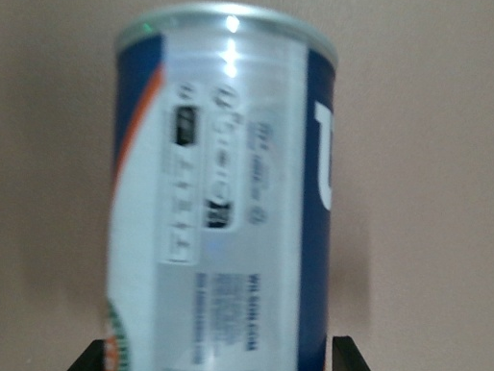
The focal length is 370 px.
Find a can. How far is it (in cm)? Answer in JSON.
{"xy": [219, 222], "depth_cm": 10.5}
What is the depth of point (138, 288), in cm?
10.8
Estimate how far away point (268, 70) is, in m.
0.11
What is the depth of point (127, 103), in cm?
11.1
